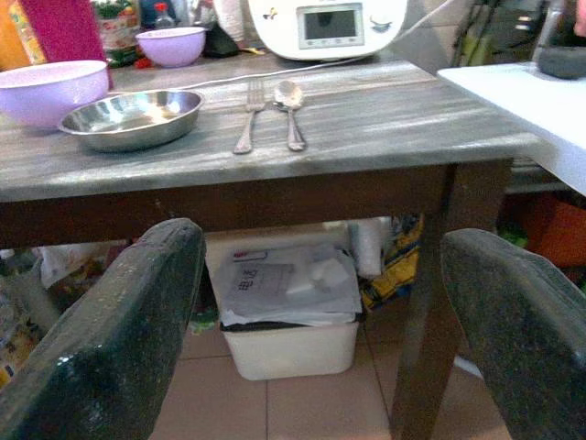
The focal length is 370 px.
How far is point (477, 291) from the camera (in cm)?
8.4
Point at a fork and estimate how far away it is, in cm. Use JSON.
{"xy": [244, 141], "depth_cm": 40.1}
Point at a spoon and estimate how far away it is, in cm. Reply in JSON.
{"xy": [291, 111], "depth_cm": 46.5}
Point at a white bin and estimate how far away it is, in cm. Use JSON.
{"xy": [287, 344], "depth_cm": 88.2}
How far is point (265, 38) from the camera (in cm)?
67.2
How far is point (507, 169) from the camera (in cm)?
37.6
